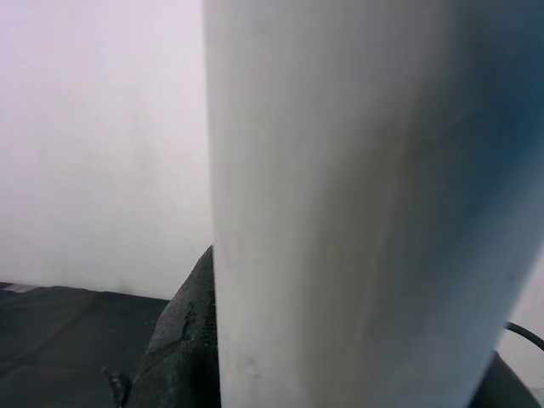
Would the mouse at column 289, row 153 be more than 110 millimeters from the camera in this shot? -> not in the image
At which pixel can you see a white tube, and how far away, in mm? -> column 365, row 213, 88 millimeters
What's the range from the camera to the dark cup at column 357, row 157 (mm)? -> no dark cup visible
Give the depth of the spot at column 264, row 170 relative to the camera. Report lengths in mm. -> 107
